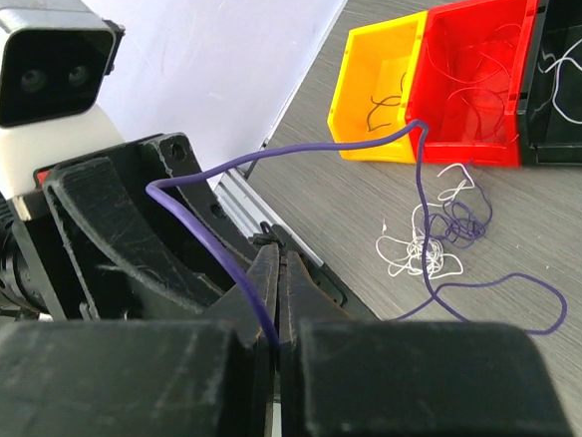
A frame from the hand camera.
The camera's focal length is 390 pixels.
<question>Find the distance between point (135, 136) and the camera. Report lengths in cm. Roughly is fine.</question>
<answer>69 cm.</answer>
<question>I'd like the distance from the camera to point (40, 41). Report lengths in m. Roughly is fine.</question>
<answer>0.13 m.</answer>
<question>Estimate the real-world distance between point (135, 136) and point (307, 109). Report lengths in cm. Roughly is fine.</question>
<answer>31 cm.</answer>
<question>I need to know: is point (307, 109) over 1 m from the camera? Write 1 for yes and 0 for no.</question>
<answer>0</answer>
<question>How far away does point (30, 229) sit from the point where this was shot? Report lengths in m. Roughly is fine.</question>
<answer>0.14 m.</answer>
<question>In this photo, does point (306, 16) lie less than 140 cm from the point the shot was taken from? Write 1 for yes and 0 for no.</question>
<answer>1</answer>
